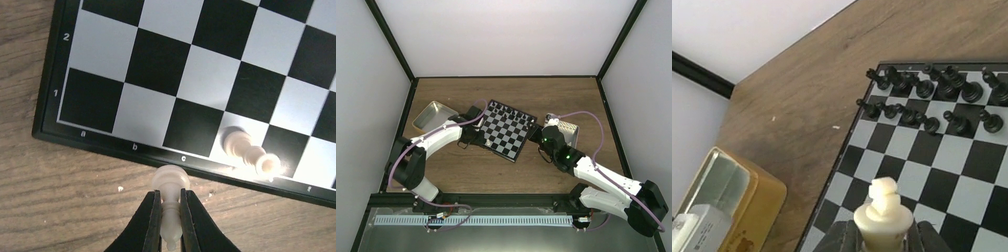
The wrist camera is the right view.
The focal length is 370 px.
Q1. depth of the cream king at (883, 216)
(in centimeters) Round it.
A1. The camera is 9 cm from the cream king at (883, 216).

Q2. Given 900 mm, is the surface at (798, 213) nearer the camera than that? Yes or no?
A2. Yes.

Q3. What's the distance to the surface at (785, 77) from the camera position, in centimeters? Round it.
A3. The surface at (785, 77) sits about 68 cm away.

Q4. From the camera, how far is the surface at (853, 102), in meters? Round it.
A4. It's about 0.49 m away.

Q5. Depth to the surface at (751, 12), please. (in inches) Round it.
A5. Close to 28 in.

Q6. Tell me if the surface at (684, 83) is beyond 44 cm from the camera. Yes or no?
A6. Yes.

